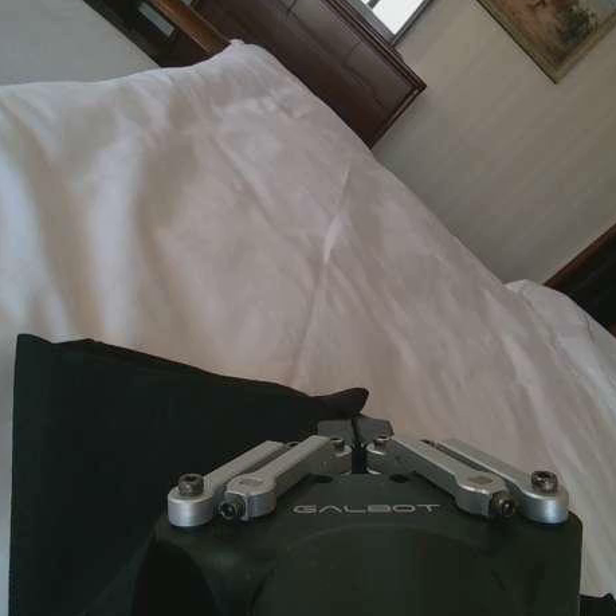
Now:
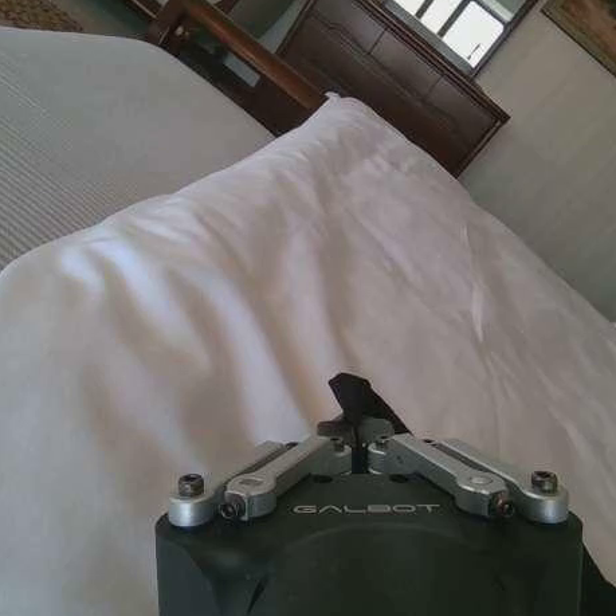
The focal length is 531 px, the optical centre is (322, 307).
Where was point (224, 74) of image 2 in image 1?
[138, 20]
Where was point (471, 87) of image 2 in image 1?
[391, 54]
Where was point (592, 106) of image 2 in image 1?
[506, 82]
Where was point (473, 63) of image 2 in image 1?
[394, 30]
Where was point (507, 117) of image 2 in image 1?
[424, 86]
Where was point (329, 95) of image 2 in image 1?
[232, 42]
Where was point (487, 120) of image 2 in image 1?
[405, 87]
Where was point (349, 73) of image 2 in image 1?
[269, 29]
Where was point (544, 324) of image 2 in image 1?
[413, 264]
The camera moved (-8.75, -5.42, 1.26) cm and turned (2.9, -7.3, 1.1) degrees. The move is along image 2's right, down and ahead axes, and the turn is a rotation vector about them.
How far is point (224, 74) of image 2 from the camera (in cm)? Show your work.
In image 1: (138, 20)
Lens distortion: small
With the camera's turn undone = (138, 20) rotated by (-2.9, 7.3, -1.1) degrees = (210, 66)
Parallax in x = 210 - 224 = -14 px
Pixels from centre = 210 - 322 = -112 px
Depth = (focal length * move right - pixels from centre * move ahead) / parallax = (531 * (-8.75) - (-112) * 1.26) / (-14) = (-4646.25 - (-141.12)) / (-14) = -4505.13 / (-14) = 321.8 cm
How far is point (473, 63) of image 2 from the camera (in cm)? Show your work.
In image 1: (394, 30)
Lens distortion: small
With the camera's turn undone = (394, 30) rotated by (-2.9, 7.3, -1.1) degrees = (457, 55)
Parallax in x = 457 - 473 = -16 px
Pixels from centre = 457 - 322 = 135 px
Depth = (focal length * move right - pixels from centre * move ahead) / parallax = (531 * (-8.75) - 135 * 1.26) / (-16) = (-4646.25 - 170.1) / (-16) = -4816.35 / (-16) = 301.0 cm
